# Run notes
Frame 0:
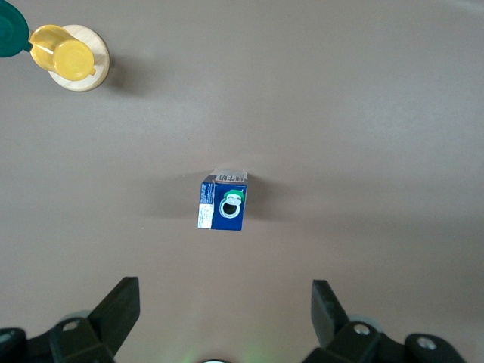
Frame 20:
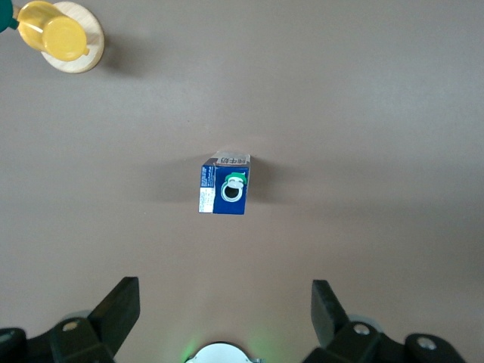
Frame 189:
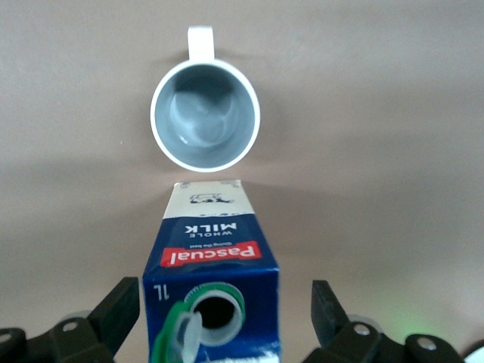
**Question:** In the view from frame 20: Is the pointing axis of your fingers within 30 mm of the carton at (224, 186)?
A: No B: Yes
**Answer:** A: No

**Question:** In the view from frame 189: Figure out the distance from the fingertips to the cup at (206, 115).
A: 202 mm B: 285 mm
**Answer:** A: 202 mm

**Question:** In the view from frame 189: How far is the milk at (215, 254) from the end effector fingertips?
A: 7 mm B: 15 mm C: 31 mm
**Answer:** C: 31 mm

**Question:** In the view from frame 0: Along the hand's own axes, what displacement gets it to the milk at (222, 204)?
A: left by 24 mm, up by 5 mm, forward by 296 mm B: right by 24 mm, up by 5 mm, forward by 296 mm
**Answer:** A: left by 24 mm, up by 5 mm, forward by 296 mm

